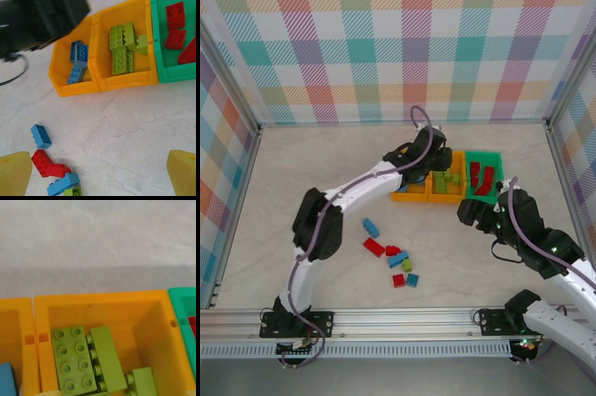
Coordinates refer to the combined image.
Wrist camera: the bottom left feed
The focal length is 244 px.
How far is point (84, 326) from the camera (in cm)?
23.7
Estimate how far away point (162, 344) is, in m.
0.22
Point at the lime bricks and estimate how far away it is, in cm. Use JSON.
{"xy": [75, 361], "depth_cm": 22.0}
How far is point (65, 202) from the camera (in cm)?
33.6
